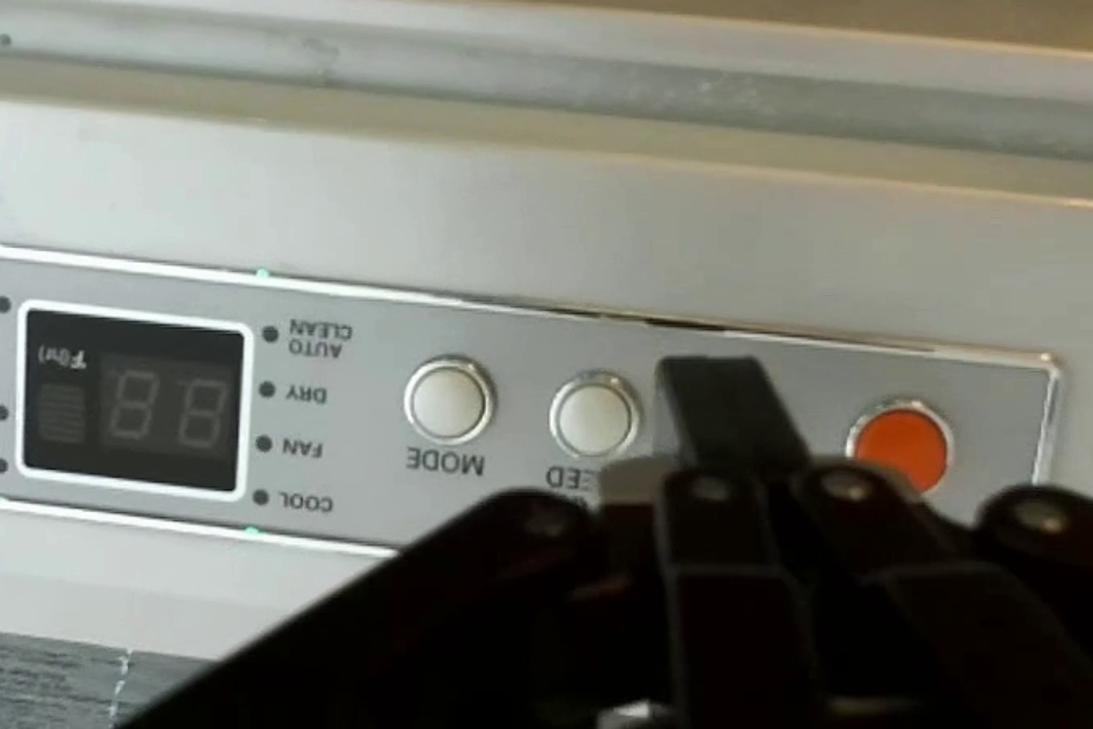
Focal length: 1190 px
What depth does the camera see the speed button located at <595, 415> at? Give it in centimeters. Roughly 20.6 cm.
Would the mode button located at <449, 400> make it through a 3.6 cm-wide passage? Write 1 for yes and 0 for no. 1
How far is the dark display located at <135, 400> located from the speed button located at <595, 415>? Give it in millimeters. Roughly 83 mm.
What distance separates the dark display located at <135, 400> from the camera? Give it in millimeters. Roughly 214 mm.
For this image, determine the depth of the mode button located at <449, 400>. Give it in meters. Roughly 0.208 m.
